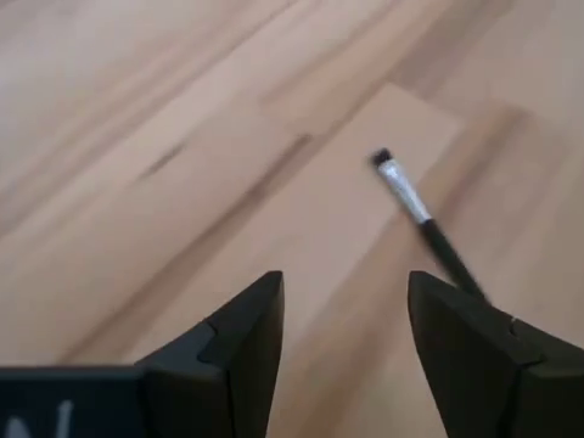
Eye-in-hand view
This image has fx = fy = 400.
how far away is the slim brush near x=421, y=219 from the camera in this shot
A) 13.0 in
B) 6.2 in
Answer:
B) 6.2 in
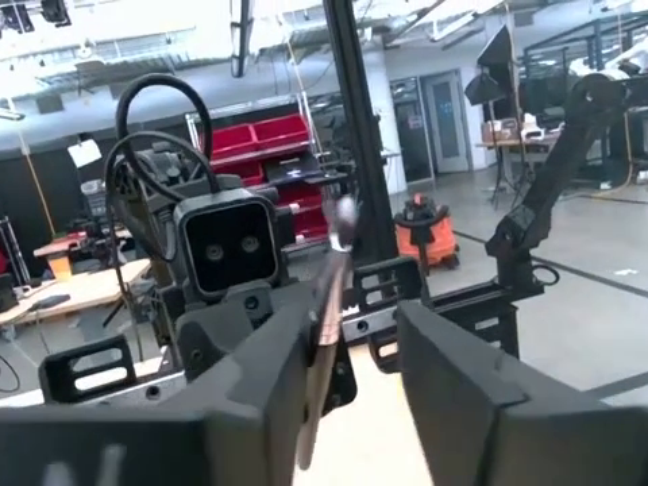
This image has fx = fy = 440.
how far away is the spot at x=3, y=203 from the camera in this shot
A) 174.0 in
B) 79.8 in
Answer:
A) 174.0 in
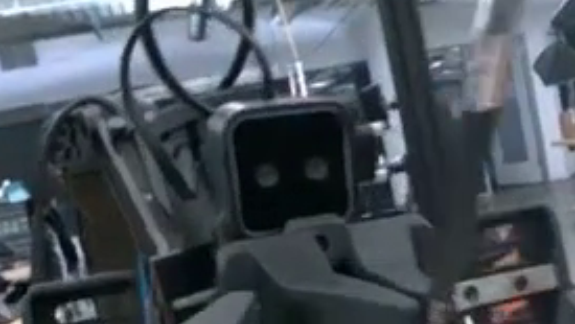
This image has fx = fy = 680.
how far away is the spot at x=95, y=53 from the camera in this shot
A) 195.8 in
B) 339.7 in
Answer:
A) 195.8 in
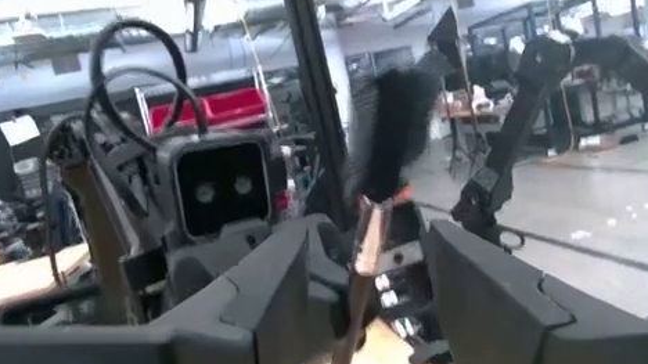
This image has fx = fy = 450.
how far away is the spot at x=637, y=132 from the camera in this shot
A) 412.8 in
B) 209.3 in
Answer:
B) 209.3 in
